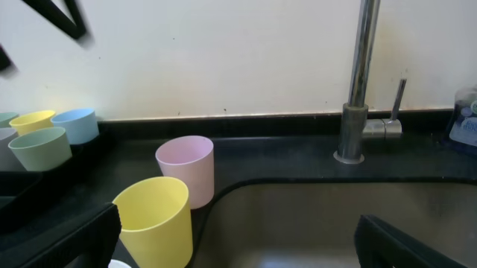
**Where does the faucet lie, in cm, relative to the point between the gripper's closed fingertips? Use camera axes x right, y down, z forward.**
[18.7, -4.4, 27.6]

